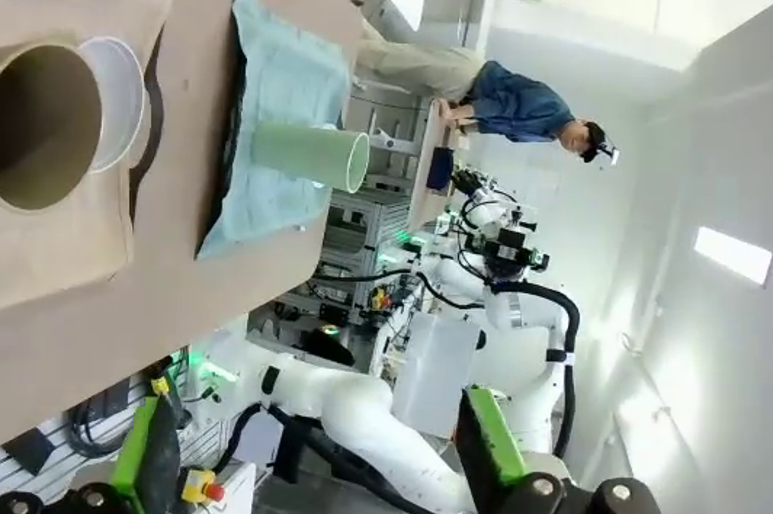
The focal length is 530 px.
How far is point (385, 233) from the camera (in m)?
2.773
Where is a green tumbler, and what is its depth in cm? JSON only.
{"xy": [329, 156], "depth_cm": 70.2}
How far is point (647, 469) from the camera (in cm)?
311.4
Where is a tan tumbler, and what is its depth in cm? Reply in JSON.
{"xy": [3, 119], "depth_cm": 27.5}
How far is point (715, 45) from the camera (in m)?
3.420
